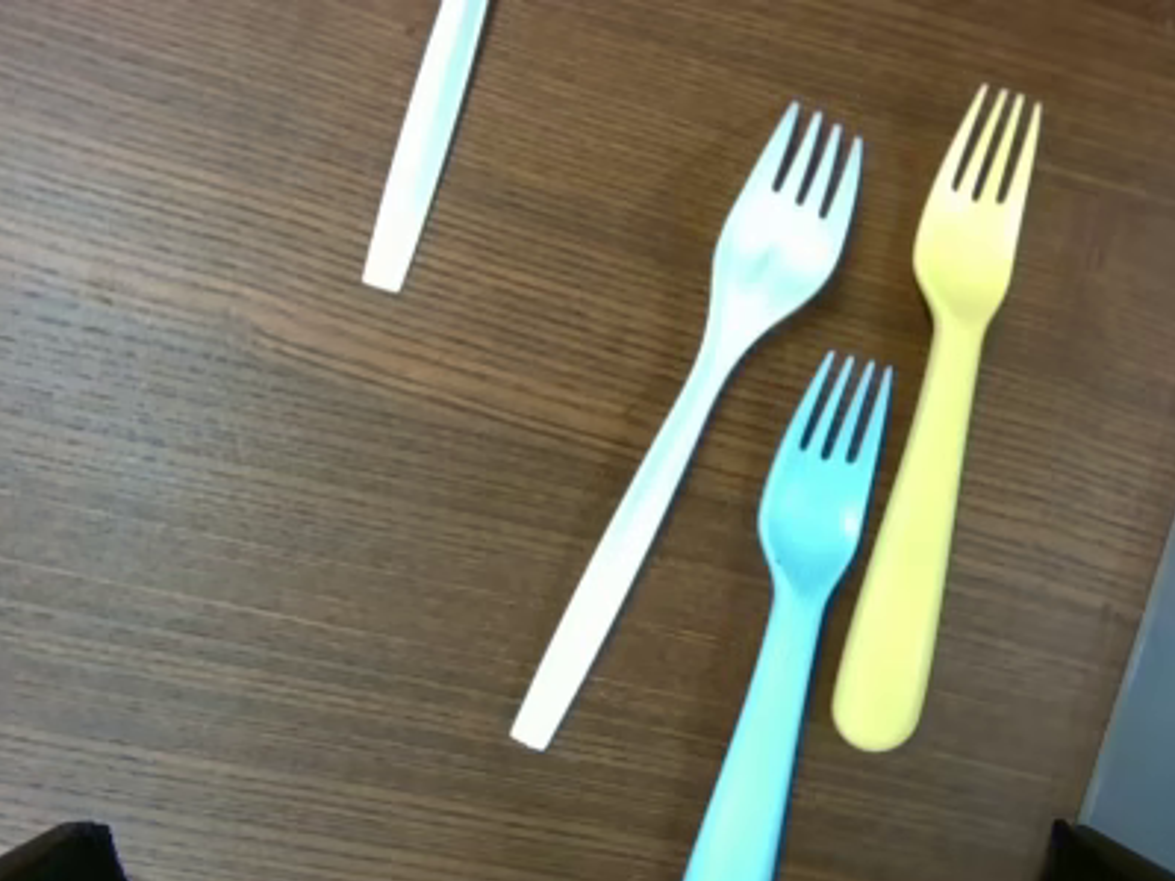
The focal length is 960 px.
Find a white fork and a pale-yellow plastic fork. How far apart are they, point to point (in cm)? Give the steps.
White fork: pixel (787, 225), depth ≈ 22.0 cm
Pale-yellow plastic fork: pixel (976, 204), depth ≈ 23.3 cm
Gap across the image ≈ 5.0 cm
Depth gap = 23.3 − 22.0 = 1.3 cm
Total distance = √(gap across the image² + depth gap²) = √(5.0² + 1.3²) = 5.2 cm
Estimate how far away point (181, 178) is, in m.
0.217
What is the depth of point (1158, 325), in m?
0.245
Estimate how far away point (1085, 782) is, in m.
0.240
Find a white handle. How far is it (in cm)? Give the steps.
Location: (628, 534)
Edges: (525, 743), (719, 356)
Size in the image = √((719 − 525)² + (743 − 356)²) = 433 px
Physical size ≈ 10.2 cm
Depth = focal length × physical size ÷ size in the image = 960 × 10.2 ÷ 433 = 22.6 cm
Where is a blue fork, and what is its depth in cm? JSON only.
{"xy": [820, 484], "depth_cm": 22.8}
